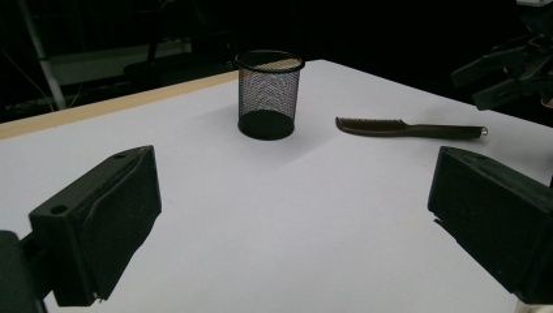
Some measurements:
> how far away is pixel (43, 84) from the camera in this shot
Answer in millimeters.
I'd estimate 1541 mm.
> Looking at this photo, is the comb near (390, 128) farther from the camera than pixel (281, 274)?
yes
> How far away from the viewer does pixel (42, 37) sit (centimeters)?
The camera is 128.2 cm from pixel (42, 37).
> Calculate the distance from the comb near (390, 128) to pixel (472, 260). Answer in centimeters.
Somewhere around 22.0 cm.
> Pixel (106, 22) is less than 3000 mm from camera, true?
yes
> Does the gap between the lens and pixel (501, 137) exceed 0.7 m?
no
